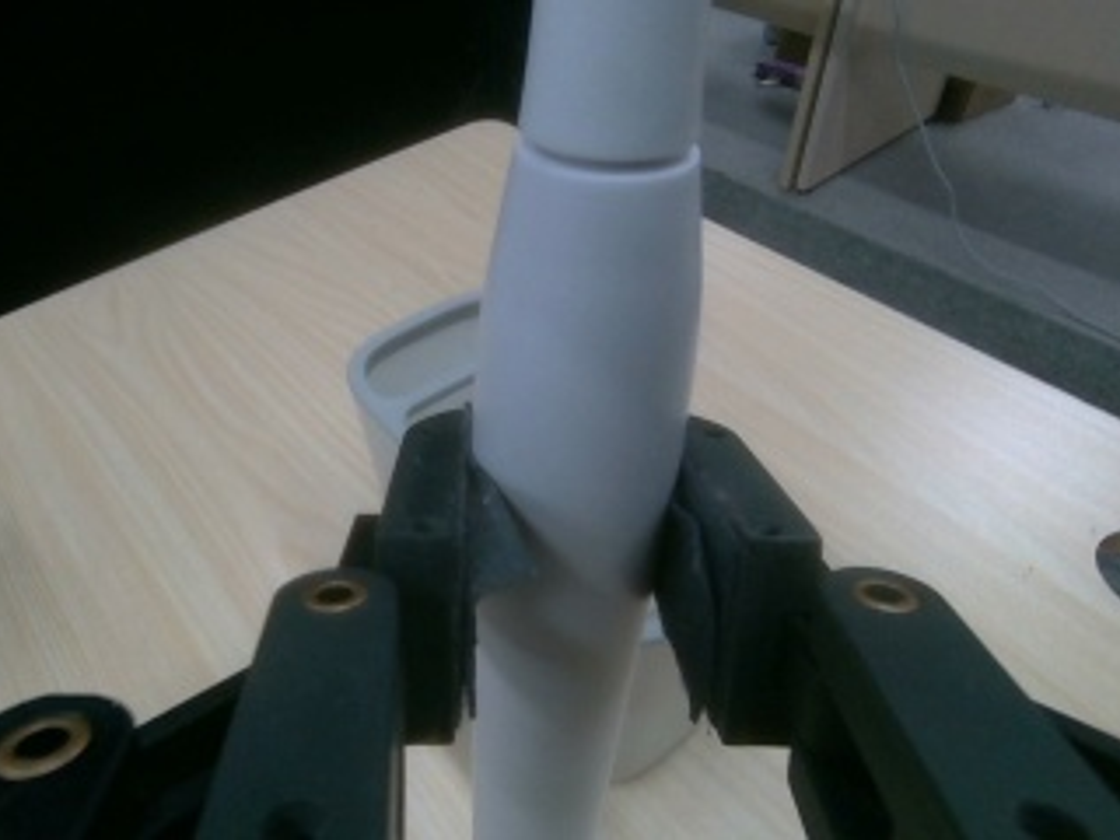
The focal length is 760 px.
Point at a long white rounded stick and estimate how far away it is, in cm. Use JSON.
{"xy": [593, 271], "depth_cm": 7.3}
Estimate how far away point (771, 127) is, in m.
1.838
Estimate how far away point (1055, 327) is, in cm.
131.3
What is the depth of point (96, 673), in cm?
31.0
